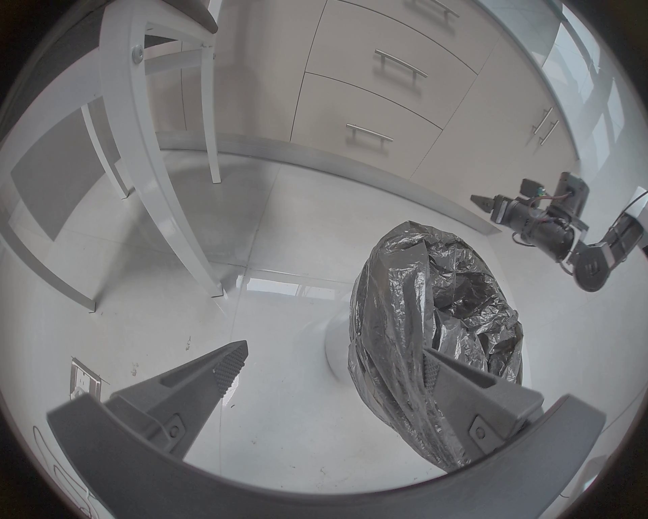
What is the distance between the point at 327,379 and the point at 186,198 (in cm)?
59.8

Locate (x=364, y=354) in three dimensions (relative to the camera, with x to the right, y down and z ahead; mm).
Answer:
(27, 63, 106)

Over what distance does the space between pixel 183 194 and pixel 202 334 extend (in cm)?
42.2

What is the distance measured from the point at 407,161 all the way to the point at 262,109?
1.666 feet

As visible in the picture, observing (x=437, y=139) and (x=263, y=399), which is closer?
(x=263, y=399)

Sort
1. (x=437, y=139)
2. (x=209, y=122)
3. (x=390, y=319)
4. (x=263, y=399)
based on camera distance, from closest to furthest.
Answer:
(x=390, y=319) → (x=263, y=399) → (x=209, y=122) → (x=437, y=139)

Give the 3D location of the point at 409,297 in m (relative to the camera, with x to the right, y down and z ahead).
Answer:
(0.048, 0.021, 0.091)

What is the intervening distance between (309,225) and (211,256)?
26.6cm

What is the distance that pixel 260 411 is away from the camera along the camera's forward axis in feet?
0.763

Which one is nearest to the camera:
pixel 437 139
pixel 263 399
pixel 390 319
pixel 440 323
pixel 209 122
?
pixel 390 319

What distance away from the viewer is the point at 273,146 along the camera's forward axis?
0.562 meters

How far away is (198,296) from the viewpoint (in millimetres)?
306

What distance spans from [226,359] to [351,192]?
653 millimetres

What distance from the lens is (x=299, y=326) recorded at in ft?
1.103

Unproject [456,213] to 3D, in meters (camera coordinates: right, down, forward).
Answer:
(0.710, -0.251, 0.773)

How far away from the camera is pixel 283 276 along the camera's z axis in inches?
15.13

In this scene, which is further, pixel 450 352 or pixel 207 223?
pixel 207 223

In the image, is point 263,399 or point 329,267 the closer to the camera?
point 263,399

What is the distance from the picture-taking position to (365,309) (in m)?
0.117

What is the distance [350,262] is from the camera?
18.00 inches

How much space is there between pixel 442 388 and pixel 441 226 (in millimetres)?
863

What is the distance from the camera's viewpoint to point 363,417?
0.870ft

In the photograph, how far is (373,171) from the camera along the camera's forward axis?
2.084ft
